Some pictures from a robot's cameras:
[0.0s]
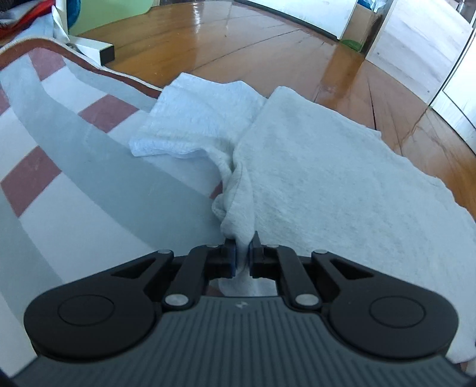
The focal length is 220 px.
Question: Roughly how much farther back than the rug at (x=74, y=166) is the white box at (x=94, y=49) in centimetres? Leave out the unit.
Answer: 8.3

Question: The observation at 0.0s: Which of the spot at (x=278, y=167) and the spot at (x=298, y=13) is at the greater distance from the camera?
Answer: spot at (x=298, y=13)

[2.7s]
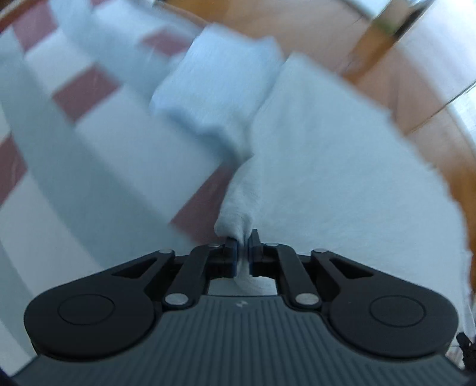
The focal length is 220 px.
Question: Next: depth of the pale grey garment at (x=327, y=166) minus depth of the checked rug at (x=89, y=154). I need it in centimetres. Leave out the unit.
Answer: 5.2

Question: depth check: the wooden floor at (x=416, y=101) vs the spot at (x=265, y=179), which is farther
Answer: wooden floor at (x=416, y=101)

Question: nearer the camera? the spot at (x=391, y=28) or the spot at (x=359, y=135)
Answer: spot at (x=359, y=135)

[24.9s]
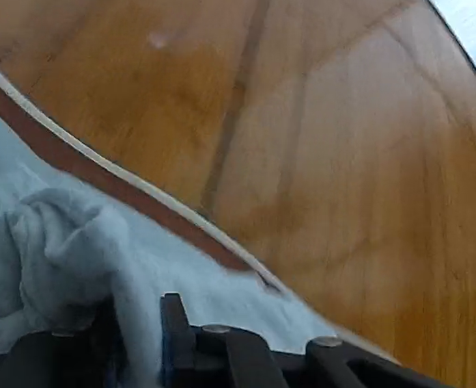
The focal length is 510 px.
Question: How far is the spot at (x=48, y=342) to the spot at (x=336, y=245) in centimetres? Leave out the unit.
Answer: 38.3

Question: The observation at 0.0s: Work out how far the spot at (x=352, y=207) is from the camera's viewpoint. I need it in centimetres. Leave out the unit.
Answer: 22.1

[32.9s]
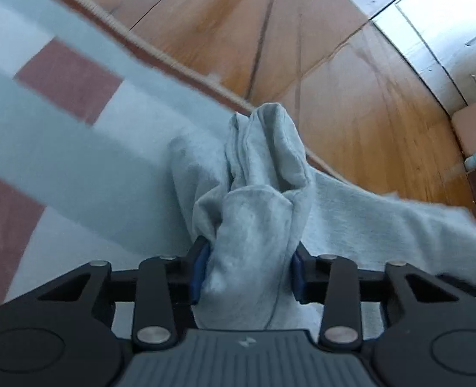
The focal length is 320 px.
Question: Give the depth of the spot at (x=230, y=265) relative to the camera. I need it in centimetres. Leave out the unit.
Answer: 11.7

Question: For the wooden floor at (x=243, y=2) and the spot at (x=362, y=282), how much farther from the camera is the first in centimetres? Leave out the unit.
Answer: 31.5

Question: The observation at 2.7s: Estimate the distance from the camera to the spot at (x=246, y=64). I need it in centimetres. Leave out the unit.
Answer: 24.9

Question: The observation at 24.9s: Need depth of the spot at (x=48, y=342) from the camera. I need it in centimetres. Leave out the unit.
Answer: 9.1

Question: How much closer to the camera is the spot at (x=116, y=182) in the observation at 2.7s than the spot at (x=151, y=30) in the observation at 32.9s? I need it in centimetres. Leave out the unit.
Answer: 9.8

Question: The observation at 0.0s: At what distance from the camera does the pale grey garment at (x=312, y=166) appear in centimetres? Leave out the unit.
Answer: 24.3

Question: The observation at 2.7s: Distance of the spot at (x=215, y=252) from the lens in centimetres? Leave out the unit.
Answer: 10.1

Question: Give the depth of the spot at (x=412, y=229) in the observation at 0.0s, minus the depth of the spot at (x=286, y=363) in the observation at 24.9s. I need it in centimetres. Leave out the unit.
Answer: 12.9

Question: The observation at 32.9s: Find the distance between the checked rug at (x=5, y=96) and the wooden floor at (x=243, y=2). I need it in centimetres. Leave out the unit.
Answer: 37.1

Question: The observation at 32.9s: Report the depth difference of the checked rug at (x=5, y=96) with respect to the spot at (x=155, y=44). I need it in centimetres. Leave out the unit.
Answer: -10.5

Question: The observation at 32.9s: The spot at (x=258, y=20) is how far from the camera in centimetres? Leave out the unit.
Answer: 40.3

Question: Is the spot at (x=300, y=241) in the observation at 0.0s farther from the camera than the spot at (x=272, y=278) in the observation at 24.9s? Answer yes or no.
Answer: no

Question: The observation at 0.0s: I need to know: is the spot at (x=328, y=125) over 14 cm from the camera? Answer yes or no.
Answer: yes

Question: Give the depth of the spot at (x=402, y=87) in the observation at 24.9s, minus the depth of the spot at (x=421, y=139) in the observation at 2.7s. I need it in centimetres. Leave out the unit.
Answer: 37.8

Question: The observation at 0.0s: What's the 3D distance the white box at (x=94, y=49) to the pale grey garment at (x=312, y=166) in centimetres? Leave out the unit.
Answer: 40.8

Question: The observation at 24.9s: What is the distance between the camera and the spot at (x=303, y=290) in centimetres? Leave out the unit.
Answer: 39.2

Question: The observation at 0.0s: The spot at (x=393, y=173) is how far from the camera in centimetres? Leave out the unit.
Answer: 27.4

